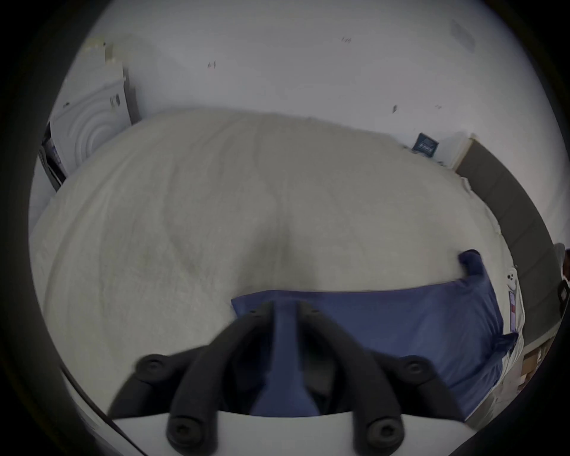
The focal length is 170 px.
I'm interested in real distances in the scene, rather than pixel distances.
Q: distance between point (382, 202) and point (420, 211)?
12.8 cm.
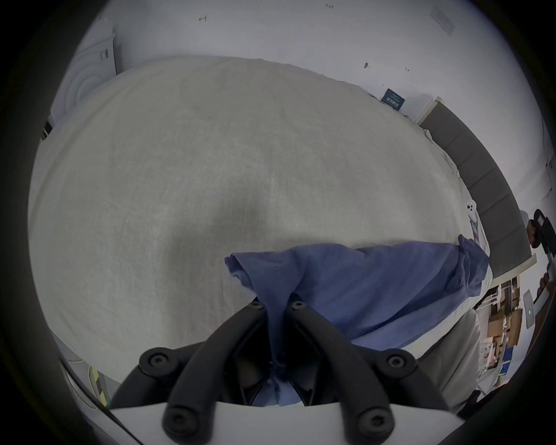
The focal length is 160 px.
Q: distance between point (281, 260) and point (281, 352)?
6.6 cm.
